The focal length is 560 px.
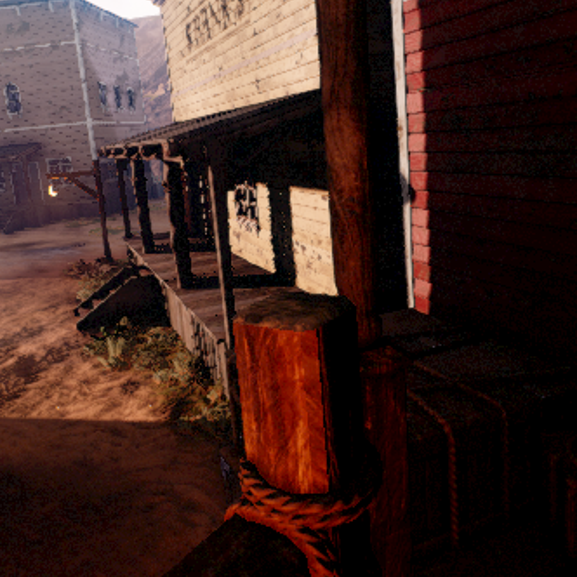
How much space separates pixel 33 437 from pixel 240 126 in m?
4.97

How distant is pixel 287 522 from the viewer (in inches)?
34.8

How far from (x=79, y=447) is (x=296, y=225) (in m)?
4.71

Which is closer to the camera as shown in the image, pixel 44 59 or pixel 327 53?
pixel 327 53

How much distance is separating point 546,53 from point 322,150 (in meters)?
3.92

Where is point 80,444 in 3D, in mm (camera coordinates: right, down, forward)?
(-2689, 1969, 7289)

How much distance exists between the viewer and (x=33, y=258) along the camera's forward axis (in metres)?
20.0

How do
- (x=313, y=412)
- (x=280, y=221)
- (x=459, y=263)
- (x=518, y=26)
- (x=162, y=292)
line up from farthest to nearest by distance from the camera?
(x=162, y=292), (x=280, y=221), (x=459, y=263), (x=518, y=26), (x=313, y=412)

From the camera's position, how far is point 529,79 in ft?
15.2

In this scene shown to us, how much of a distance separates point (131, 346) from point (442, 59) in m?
7.41

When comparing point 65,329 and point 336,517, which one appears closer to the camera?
point 336,517

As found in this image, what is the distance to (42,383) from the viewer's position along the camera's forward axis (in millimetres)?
9203

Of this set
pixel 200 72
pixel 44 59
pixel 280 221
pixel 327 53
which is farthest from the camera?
pixel 44 59

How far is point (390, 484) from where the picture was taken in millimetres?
2742

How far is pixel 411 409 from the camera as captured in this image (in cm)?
385

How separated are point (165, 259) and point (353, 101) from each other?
36.6 ft

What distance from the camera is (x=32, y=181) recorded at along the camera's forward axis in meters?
36.0

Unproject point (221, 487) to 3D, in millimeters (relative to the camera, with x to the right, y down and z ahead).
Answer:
(-737, 2114, 6201)

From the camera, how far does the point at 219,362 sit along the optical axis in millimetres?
8096

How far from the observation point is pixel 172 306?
10907 mm

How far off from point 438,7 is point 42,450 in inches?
274

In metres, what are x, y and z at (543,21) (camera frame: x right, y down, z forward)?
(2.06, -2.18, 4.40)

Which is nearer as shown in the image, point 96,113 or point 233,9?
point 233,9
